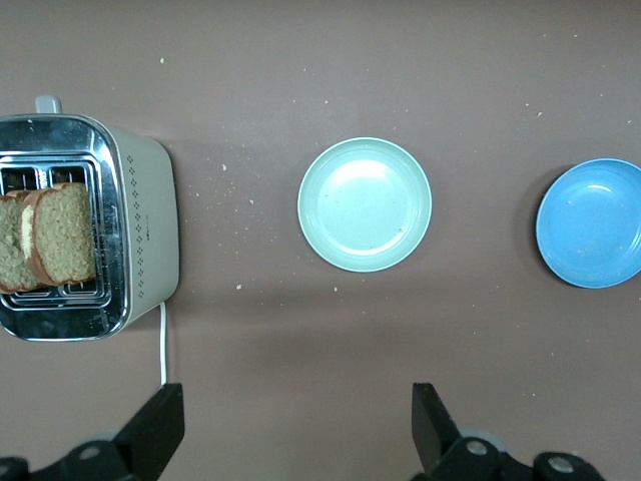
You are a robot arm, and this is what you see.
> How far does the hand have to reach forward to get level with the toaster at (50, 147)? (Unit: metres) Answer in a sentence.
Looking down the gripper's axis, the fingertips are behind the toaster at (50, 147) by 0.253 m.
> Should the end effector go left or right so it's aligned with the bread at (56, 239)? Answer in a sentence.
Relative to my fingers, the bread at (56, 239) is on my left.
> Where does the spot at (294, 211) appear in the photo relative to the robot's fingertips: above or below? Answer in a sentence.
In the photo, the spot at (294, 211) is above the robot's fingertips.
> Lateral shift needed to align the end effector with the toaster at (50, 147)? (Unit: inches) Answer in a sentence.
The lateral shift required before the jaws line up with the toaster at (50, 147) is 10.9 in left.
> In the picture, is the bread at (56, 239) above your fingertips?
Yes.
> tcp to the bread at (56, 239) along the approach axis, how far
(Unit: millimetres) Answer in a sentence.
Moving straight along its axis, the tool tip reaches the level of the bread at (56, 239) after 235 mm.
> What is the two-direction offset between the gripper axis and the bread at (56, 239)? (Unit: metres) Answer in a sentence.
The alignment correction needed for the bread at (56, 239) in the end effector's frame is 0.265 m left and 0.047 m up.
